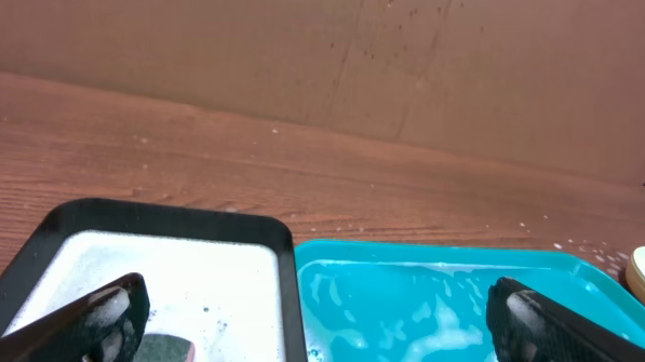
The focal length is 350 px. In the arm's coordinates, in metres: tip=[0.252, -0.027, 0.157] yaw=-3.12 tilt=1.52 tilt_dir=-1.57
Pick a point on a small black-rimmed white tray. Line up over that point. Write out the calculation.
Small black-rimmed white tray: pixel (168, 216)
Where the gripper would land: below the image
Offset right in the image ≈ -0.097 m
Offset up in the image ≈ 0.176 m
Image right, in the arm's axes = (cos(yaw), sin(yaw)) = (cos(-3.12), sin(-3.12)) = (-1.000, -0.022)
Image up, in the arm's axes = (-sin(yaw), cos(yaw)) = (0.022, -1.000)
Move = offset right × image right + offset up × image up = -0.097 × (-1.000, -0.022) + 0.176 × (0.022, -1.000) = (0.101, -0.174) m
New position = tip + move = (0.252, -0.027) + (0.101, -0.174) = (0.353, -0.201) m
Length of the move = √(0.101² + (-0.174)²) = 0.201 m
Lined up before moving (within 0.02 m)? 0.201 ≥ 0.02, so no
